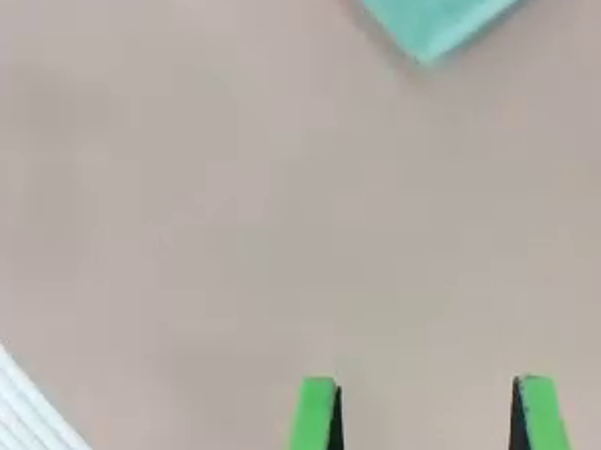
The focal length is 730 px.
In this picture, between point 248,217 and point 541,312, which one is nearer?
point 541,312

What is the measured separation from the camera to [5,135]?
40.3 centimetres

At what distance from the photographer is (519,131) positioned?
31.5 cm

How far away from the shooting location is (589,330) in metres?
0.338

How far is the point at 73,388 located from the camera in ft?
1.508

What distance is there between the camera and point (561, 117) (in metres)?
0.307

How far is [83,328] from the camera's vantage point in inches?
17.17

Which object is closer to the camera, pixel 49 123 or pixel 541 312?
pixel 541 312

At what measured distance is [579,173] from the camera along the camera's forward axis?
0.313 meters

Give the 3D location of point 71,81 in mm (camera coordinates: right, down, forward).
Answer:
(-125, -77, 376)

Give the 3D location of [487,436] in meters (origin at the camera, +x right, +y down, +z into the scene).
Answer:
(0.100, 0.116, 0.377)

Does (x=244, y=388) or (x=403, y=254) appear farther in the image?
(x=244, y=388)

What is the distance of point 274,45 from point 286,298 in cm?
13.2

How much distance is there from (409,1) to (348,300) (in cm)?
15.3

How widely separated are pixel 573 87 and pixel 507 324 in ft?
0.402

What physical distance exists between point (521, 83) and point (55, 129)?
0.815 feet

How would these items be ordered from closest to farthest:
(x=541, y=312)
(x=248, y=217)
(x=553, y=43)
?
(x=553, y=43)
(x=541, y=312)
(x=248, y=217)

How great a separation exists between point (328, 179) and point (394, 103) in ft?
0.166

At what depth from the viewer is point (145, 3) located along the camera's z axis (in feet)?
1.139

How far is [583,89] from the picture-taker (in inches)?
11.79

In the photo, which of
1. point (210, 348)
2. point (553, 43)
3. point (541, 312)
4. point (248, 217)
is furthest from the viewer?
point (210, 348)

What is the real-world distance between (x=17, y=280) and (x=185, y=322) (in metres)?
0.121

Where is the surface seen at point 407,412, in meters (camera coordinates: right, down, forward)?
(0.057, 0.103, 0.386)
